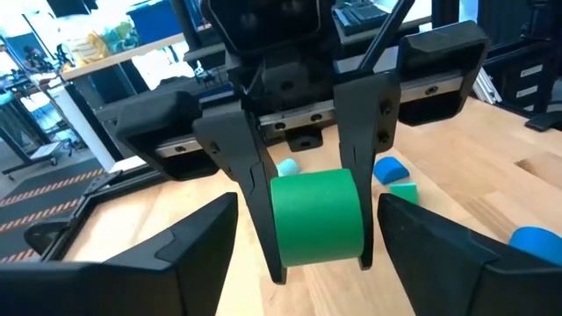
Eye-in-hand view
<question>Suppose the blue block near (389, 171) and the blue cylinder near (536, 240) were aligned directly in front of the lens, one behind the other. Which would hide the other, the blue block near (389, 171) or the blue cylinder near (536, 240)? Return JSON.</question>
<answer>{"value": "the blue cylinder"}</answer>
<question>If the green block near (405, 190) were moved to the opposite side of the gripper, would it then be to the right of the gripper from the camera's view? Return JSON.</question>
<answer>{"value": "no"}</answer>
<question>Does the blue block near (389, 171) fail to be farther from the lens than the blue cylinder near (536, 240)? Return JSON.</question>
<answer>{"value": "no"}</answer>
<question>If pixel rows were numbered from the bottom of the photo upward, which of the blue cylinder near (536, 240) or the green block near (405, 190) would sit on a lower-numbered row? Return JSON.</question>
<answer>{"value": "the blue cylinder"}</answer>
<question>If a crop box centered on the blue cylinder near (536, 240) were slid until it was centered on the blue block near (389, 171), would it slide right or left? Return JSON.</question>
<answer>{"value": "left"}</answer>
<question>Suppose the image is a map with north at the top. Is the blue block near (389, 171) north of the blue cylinder near (536, 240)? Return JSON.</question>
<answer>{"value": "yes"}</answer>
